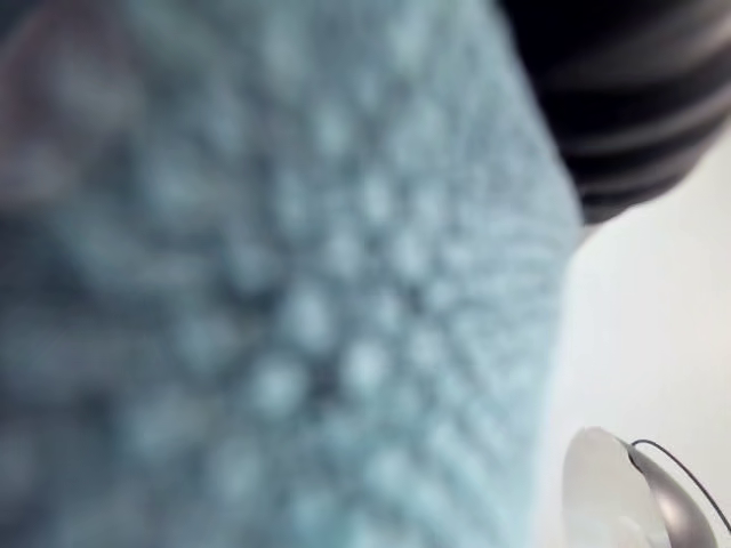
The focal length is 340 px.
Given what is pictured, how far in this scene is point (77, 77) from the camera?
62 mm

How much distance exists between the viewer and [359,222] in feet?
0.29

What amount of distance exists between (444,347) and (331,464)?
3.7cm

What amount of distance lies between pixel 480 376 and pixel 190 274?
74 mm

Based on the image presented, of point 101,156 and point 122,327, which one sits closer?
point 101,156

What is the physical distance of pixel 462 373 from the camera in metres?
0.09

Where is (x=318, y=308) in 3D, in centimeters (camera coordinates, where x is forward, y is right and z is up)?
(8.2, -1.4, -0.6)

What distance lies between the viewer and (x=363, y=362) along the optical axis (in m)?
0.09

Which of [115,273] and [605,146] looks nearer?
[115,273]

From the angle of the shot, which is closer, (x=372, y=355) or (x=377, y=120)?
(x=377, y=120)

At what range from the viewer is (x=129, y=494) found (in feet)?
0.27

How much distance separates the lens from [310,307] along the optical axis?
8.1 centimetres

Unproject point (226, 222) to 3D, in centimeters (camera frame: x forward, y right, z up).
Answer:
(7.5, -3.2, 1.4)

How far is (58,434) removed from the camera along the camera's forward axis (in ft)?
0.26

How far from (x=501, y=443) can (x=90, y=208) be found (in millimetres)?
106

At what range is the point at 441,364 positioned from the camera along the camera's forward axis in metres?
0.08

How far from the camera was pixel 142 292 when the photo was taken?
6.9 cm

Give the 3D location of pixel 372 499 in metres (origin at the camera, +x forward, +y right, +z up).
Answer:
(0.077, 0.000, -0.048)

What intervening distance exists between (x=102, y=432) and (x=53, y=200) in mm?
56

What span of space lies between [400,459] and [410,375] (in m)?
0.02

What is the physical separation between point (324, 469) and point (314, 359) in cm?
2.3
